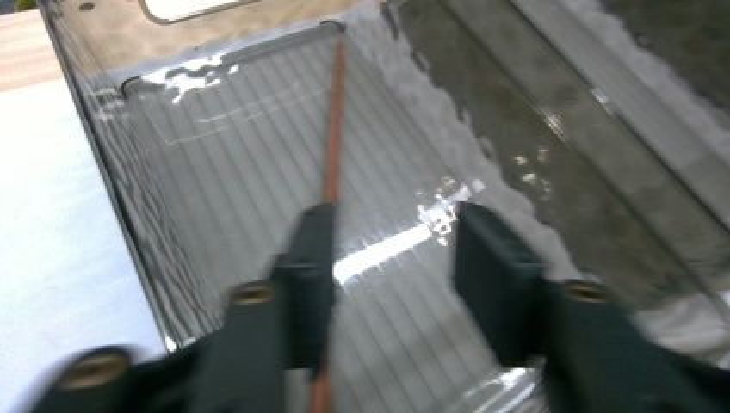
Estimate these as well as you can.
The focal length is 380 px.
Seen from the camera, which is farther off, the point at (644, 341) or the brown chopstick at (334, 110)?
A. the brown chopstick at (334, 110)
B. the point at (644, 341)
A. the brown chopstick at (334, 110)

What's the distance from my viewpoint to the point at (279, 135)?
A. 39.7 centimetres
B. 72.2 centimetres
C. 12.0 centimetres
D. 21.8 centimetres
D. 21.8 centimetres

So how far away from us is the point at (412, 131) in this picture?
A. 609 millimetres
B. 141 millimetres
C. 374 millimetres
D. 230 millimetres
D. 230 millimetres

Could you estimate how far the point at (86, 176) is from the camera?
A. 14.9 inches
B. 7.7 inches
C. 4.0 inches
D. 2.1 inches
B. 7.7 inches

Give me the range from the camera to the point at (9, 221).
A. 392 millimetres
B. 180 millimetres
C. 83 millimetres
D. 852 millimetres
B. 180 millimetres

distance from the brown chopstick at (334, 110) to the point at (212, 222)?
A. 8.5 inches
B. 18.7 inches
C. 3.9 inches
C. 3.9 inches

